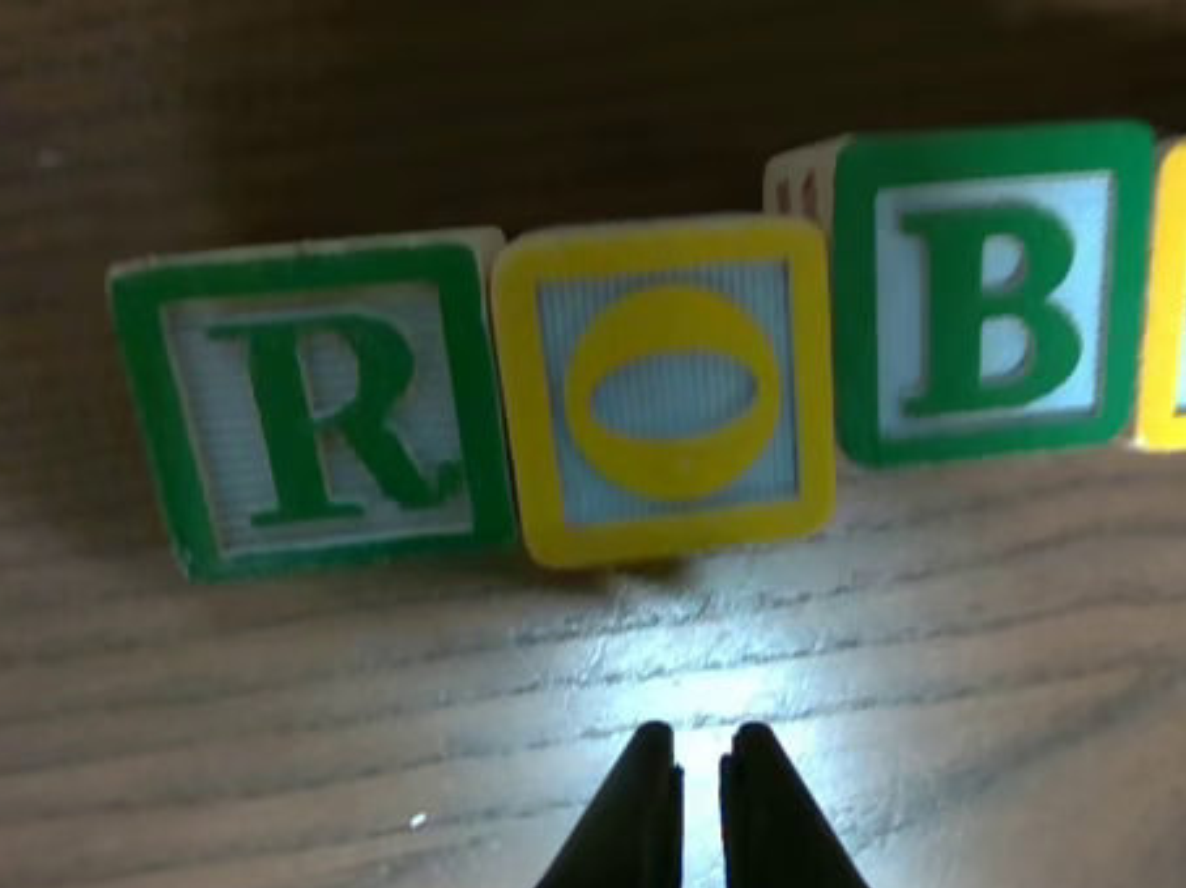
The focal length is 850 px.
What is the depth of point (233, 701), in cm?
11.2
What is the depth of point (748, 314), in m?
0.076
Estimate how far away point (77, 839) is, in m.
0.115
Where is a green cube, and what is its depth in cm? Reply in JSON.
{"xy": [983, 220], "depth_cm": 7.6}
